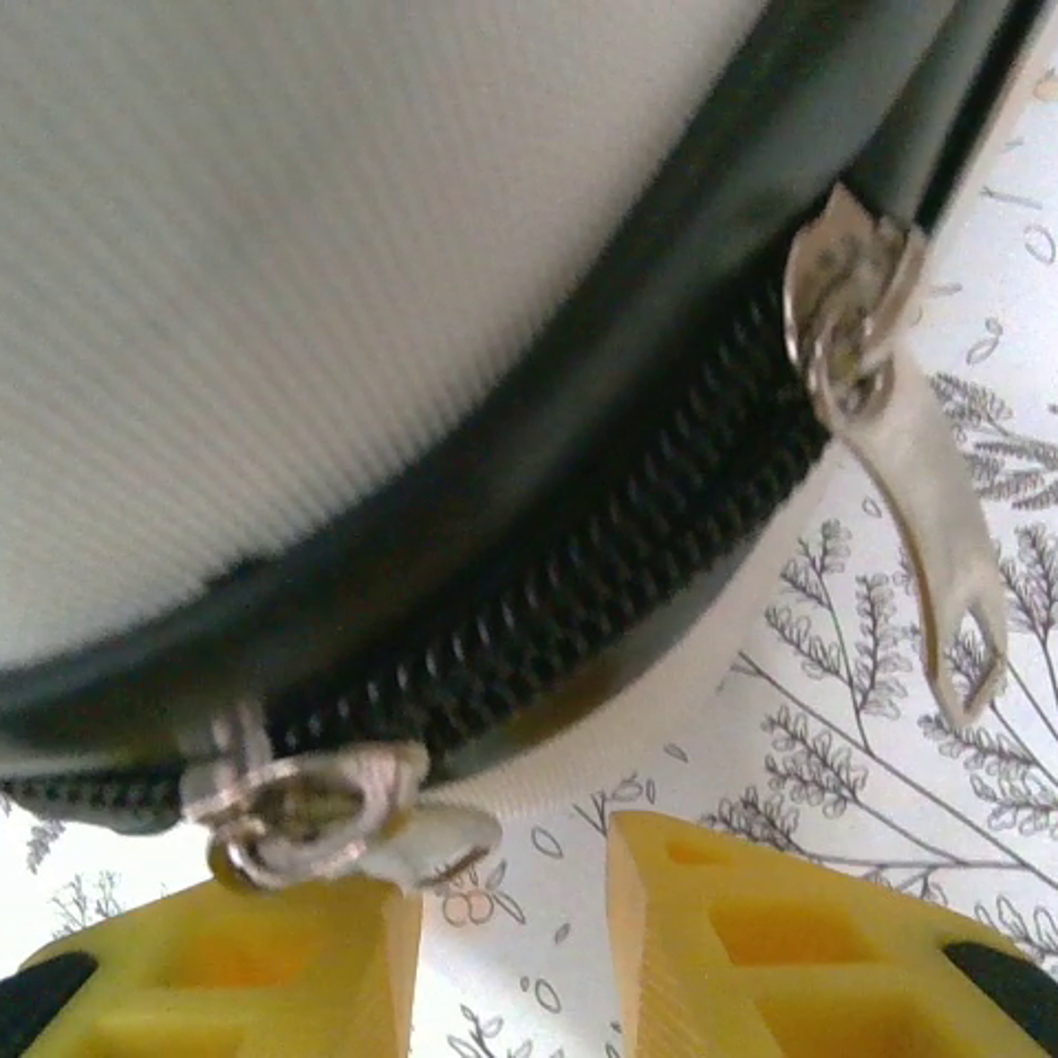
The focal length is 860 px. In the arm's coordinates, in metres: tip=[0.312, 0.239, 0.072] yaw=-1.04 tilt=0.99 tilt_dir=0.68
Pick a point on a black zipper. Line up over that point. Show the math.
Black zipper: at (607, 552)
Going straight down, the gripper lands at: (513, 856)
Error right in the picture ≈ 0.016 m
Error up in the picture ≈ 0.014 m
Picture right, in the arm's axes = (cos(yaw), sin(yaw)) = (cos(-1.04), sin(-1.04)) = (0.506, -0.862)
Picture up, in the arm's axes = (-sin(yaw), cos(yaw)) = (0.862, 0.506)
Move = error right × picture right + error up × picture up = 0.016 × (0.506, -0.862) + 0.014 × (0.862, 0.506) = (0.020, -0.007) m
Target = tip + move = (0.312, 0.239) + (0.020, -0.007) = (0.332, 0.232) m
Length of the move = √(0.020² + (-0.007)²) = 0.021 m
Lined up before moving (within 0.02 m)? 0.021 ≥ 0.02, so no
